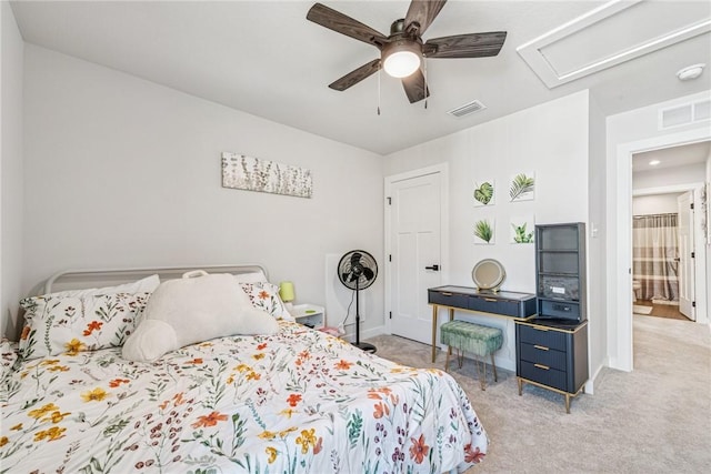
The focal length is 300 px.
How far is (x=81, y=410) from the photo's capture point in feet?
3.61

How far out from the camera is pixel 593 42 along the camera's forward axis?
1930 millimetres

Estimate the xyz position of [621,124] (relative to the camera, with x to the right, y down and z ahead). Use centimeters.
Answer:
(261, -110, 297)

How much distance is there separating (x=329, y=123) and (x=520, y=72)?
5.91 ft

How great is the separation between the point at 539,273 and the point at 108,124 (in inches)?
145

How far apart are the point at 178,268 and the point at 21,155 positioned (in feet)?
3.82

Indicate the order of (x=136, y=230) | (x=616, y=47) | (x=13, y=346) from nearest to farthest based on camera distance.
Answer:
1. (x=13, y=346)
2. (x=616, y=47)
3. (x=136, y=230)

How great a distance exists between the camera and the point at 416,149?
154 inches

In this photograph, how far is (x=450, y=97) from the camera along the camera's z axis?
2.66m

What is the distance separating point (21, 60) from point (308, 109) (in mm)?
1948

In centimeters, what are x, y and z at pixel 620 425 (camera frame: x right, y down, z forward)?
(177, 126, 203)

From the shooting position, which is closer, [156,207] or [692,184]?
[156,207]

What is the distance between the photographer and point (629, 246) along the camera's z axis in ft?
9.73

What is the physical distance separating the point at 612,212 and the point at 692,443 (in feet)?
6.48

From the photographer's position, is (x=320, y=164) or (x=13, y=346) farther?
(x=320, y=164)

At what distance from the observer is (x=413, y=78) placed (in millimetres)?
1908

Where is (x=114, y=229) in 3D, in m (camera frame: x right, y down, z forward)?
(-1.80, -0.06, 2.26)

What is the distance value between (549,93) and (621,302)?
2.15 metres

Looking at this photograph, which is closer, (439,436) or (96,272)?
(439,436)

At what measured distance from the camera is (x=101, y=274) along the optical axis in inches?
86.7

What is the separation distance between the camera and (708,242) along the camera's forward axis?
418cm

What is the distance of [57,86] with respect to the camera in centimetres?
209

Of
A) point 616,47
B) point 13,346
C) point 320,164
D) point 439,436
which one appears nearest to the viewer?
point 439,436
